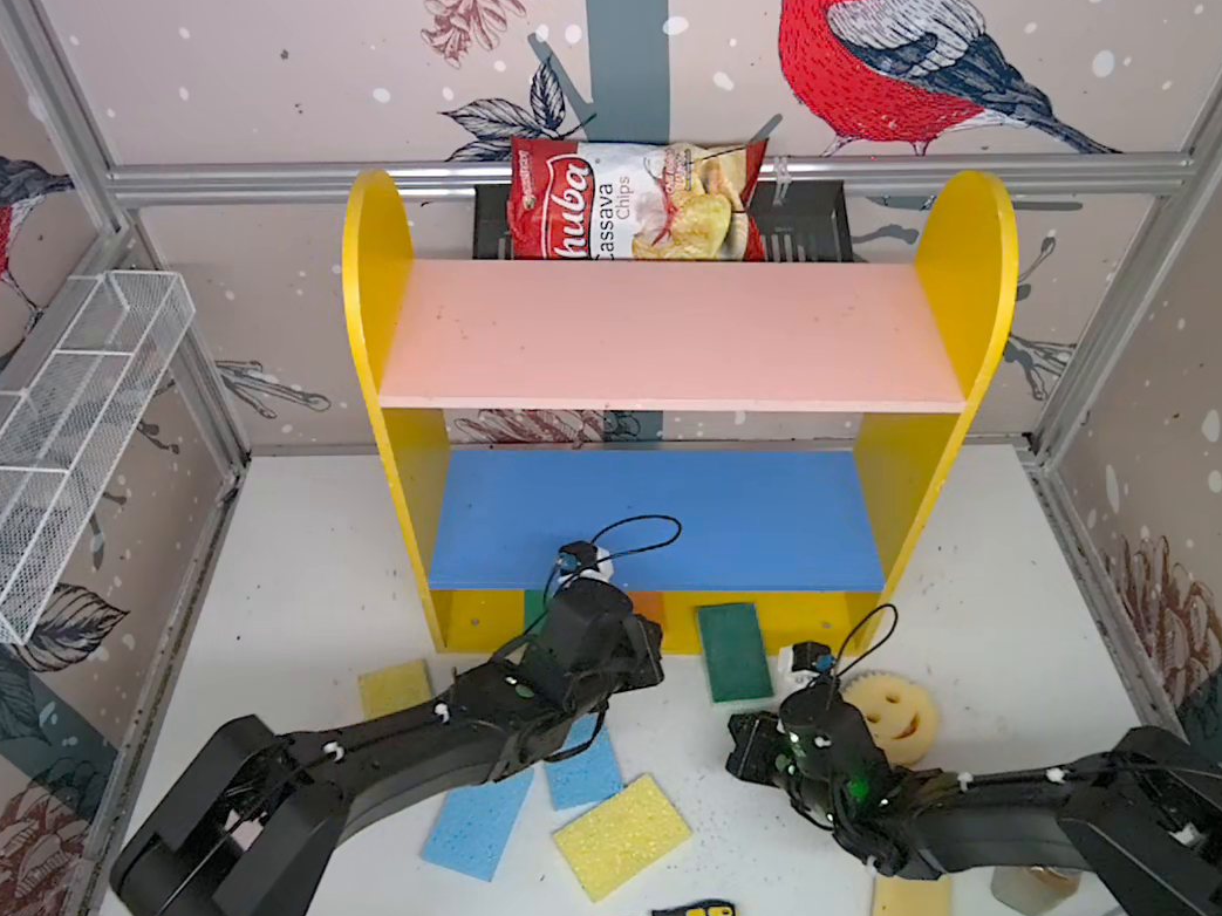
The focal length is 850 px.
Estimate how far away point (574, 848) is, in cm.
85.4
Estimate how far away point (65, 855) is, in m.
0.891
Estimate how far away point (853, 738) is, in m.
0.708
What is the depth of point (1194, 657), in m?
0.978
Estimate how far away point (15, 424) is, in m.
0.769
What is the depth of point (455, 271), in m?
0.829
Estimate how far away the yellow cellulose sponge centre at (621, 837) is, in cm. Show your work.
Physical size ≈ 12.6 cm
Opposite edges: (569, 872), (673, 802)
Apparent size = √((673 − 569)² + (872 − 802)²) = 125 px
Distance from the camera = focal length × physical size / apparent size = 850 × 12.6 / 125 = 85.7 cm
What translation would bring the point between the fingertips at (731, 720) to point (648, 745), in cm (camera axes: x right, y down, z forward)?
-9.0, 3.0, 1.3
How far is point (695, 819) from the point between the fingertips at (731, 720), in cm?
11.1
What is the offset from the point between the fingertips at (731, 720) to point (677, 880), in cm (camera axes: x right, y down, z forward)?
-6.6, 14.1, -7.7
